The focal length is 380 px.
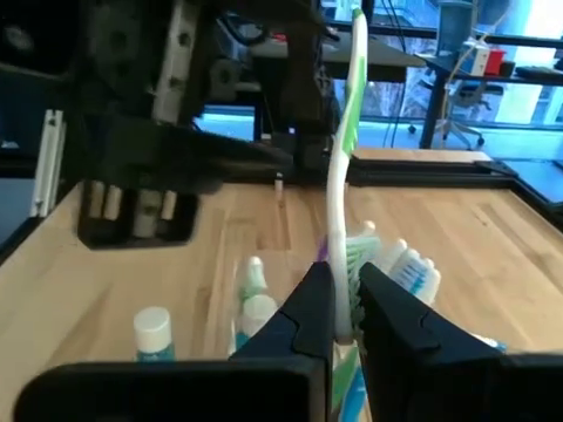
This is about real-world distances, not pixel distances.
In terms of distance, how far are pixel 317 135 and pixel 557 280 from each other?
0.383 metres

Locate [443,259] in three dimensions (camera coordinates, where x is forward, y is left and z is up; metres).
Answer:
(0.463, -0.205, -0.061)

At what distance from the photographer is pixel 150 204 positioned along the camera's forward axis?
187mm

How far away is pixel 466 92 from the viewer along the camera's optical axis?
2.821m

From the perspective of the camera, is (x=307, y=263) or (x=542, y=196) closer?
(x=307, y=263)

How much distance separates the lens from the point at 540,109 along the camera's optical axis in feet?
11.297

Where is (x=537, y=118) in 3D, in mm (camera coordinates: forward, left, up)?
(3487, -2495, 898)

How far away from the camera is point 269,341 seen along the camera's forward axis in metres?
0.062

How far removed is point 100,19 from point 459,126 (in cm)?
349.1

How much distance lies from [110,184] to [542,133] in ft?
14.564

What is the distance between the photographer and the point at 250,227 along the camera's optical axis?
1.673ft

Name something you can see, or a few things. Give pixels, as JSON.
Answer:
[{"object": "green-and-white toothbrush", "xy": [345, 152]}]

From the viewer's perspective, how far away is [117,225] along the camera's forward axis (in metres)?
0.181

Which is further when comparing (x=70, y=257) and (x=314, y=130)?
(x=314, y=130)

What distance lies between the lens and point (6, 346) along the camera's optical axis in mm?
338

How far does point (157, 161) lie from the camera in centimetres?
16.7

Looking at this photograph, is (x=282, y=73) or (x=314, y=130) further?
(x=282, y=73)

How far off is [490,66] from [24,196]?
2.285 metres
